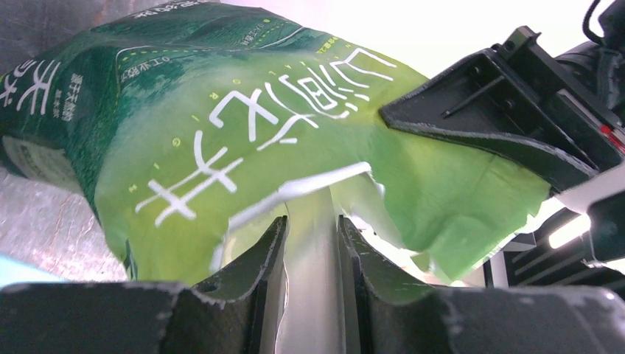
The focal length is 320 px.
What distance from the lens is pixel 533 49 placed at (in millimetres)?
191

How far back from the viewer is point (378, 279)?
0.07 metres

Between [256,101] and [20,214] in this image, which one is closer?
[256,101]

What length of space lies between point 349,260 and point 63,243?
0.28 m

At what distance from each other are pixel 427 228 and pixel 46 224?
0.919 ft

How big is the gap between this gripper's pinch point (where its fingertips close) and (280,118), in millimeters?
48

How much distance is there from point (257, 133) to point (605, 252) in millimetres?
215

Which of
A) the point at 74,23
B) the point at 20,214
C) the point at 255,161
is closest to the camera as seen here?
the point at 255,161

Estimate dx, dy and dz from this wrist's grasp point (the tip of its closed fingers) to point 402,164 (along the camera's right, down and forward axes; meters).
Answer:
(0.049, -0.026, 0.029)

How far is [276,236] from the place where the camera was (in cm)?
10.7

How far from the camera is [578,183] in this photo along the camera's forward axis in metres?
0.18

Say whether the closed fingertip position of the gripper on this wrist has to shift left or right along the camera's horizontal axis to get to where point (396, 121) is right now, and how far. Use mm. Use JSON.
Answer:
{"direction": "right", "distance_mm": 48}

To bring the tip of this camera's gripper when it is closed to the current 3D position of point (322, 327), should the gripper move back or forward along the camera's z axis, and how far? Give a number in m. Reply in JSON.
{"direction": "back", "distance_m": 0.049}

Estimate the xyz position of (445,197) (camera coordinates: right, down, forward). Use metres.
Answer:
(0.071, 0.011, 0.176)

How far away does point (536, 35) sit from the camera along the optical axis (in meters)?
0.19

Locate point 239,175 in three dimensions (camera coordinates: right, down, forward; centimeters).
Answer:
(-3.1, -0.1, 12.8)

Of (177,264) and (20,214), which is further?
(20,214)

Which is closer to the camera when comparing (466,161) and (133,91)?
(133,91)

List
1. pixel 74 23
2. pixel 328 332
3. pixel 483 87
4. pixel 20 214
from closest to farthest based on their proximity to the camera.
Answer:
pixel 328 332
pixel 483 87
pixel 20 214
pixel 74 23

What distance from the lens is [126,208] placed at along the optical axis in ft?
0.41

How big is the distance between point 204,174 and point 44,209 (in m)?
0.20

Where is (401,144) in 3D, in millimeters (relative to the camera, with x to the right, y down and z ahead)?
(49, -19, 185)

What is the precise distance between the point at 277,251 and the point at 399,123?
120 millimetres

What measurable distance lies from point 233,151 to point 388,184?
85 millimetres

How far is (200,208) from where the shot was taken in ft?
0.40

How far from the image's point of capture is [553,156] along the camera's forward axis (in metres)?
0.18

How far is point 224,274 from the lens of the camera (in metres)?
0.08
